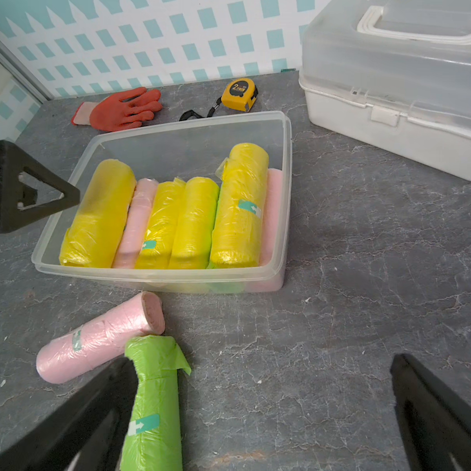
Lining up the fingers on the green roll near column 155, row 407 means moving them 10.2 centimetres to the left and 16.7 centimetres down.
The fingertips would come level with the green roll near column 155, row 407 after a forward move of 9.0 centimetres.
